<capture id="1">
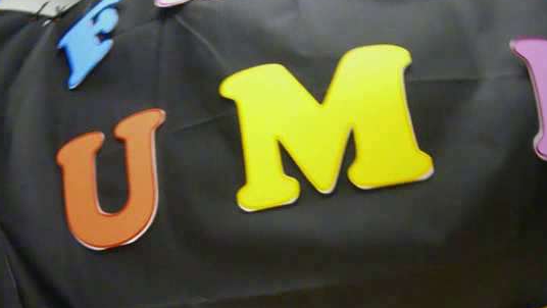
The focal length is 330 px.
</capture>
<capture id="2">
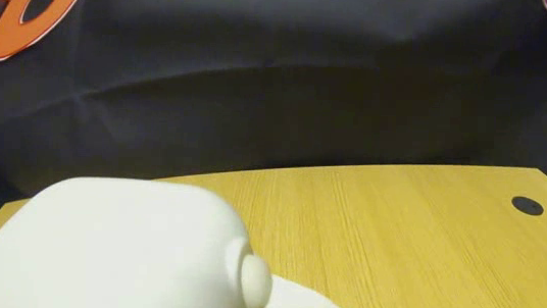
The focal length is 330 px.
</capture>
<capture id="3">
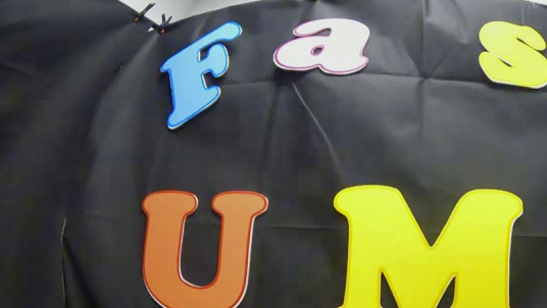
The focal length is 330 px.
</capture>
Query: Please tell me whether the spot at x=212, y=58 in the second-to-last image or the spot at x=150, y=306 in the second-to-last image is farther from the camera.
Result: the spot at x=212, y=58 in the second-to-last image
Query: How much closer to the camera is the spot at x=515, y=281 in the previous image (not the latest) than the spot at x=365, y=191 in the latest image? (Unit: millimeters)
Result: 295 millimeters
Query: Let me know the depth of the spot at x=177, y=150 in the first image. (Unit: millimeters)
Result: 601 millimeters
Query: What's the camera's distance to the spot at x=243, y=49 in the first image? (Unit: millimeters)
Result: 615 millimeters
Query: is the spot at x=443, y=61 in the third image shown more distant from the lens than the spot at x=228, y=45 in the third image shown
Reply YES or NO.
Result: NO
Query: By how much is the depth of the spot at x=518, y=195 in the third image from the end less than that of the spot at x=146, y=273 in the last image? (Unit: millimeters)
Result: 153 millimeters
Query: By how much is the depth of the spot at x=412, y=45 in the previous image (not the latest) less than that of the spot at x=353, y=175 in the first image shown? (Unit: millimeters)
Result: 117 millimeters
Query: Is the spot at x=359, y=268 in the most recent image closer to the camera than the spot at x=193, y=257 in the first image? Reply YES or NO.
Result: YES
